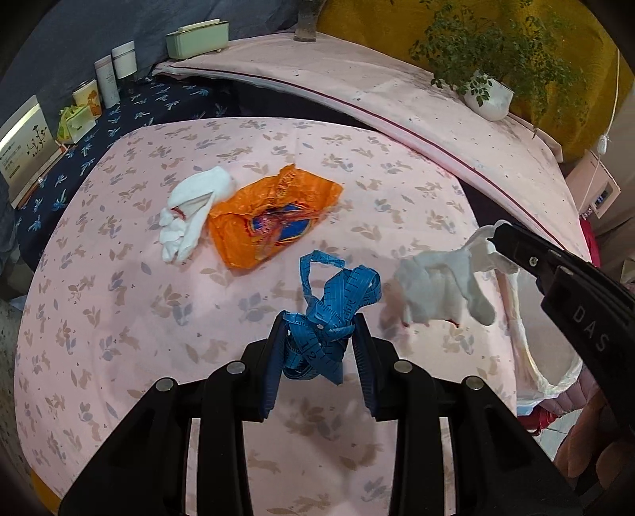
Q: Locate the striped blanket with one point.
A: Not in view.
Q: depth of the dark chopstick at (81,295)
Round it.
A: Not found.
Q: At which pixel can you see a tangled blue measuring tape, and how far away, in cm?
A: (331,314), 11 centimeters
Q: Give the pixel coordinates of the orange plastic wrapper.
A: (274,218)
